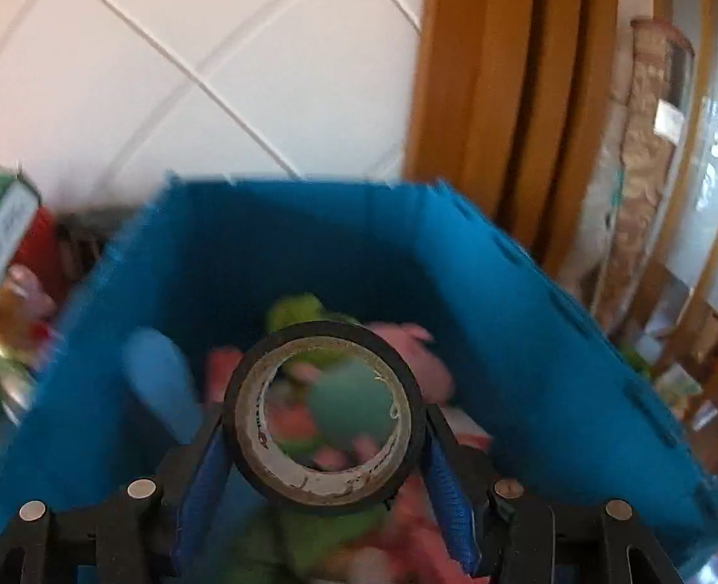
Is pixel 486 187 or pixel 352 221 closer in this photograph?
pixel 352 221

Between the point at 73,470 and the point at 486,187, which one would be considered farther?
the point at 486,187

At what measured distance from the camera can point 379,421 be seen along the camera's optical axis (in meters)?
0.33

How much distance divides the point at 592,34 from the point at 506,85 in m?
0.28

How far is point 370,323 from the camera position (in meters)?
0.60

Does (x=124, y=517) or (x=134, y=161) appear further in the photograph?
(x=134, y=161)

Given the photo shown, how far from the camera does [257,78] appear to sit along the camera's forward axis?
0.63m

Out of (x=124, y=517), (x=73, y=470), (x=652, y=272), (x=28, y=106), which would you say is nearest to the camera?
(x=124, y=517)

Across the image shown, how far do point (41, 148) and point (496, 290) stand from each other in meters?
0.81

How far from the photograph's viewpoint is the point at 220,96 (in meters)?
0.62

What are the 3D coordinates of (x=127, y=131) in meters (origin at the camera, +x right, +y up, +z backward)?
(-0.423, 0.304, -0.596)

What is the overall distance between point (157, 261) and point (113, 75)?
475mm

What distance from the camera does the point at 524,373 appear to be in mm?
329

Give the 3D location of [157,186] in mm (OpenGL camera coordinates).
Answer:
(-386, 209, -671)

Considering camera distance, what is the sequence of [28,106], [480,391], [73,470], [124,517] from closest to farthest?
[124,517], [73,470], [480,391], [28,106]

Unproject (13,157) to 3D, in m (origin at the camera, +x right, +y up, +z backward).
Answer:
(-0.677, 0.278, -0.520)

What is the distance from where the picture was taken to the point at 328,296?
57.0 centimetres

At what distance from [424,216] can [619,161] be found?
652 millimetres

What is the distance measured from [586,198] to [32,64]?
122.0cm

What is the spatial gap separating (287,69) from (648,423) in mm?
733

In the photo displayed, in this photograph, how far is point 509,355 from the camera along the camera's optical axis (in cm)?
35.2

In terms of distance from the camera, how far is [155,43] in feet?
1.73

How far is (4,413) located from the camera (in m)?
0.36
